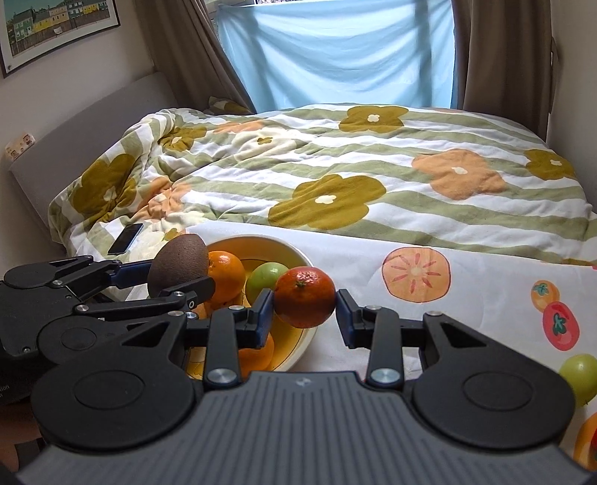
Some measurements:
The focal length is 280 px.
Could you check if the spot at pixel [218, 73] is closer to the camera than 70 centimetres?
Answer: no
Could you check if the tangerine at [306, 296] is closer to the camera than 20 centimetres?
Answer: yes
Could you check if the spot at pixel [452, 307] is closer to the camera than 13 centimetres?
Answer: no
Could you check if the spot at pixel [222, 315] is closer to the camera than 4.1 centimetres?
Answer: no
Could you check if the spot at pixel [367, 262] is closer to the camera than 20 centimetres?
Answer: no
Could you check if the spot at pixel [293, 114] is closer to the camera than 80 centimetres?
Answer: no
